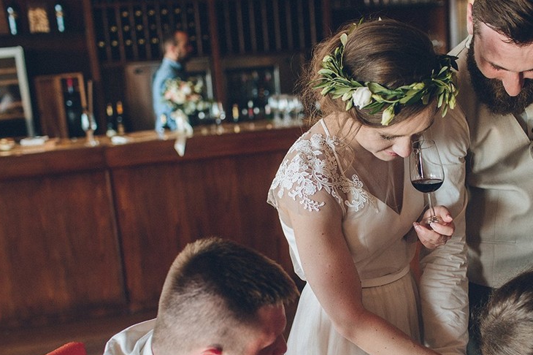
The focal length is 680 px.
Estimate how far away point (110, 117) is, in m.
6.414
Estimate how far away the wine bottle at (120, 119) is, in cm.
641.0
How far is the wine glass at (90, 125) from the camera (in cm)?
497.7
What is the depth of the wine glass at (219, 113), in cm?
547.7
